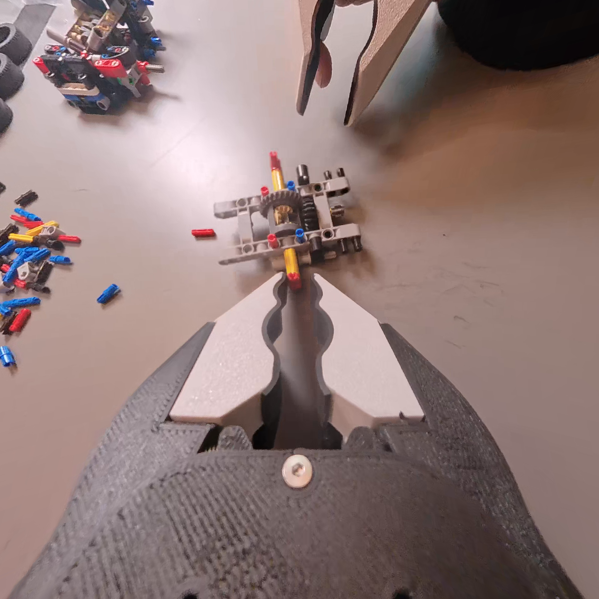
The camera sees the yellow axle located at (x=290, y=259) at a depth of 14.5 centimeters.
The photo places the spot at (x=327, y=567) at a depth of 3.9 centimeters.
The distance from the yellow axle located at (x=290, y=259) to the differential frame assembly located at (x=288, y=223) is 2.1 centimeters.
